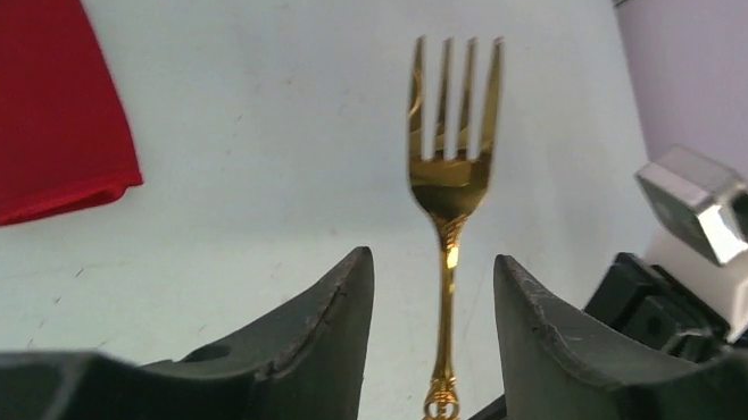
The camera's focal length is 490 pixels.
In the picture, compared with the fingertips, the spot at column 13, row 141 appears higher.
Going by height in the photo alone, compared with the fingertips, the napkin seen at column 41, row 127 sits higher.
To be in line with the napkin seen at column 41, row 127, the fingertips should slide 25 cm to the left.
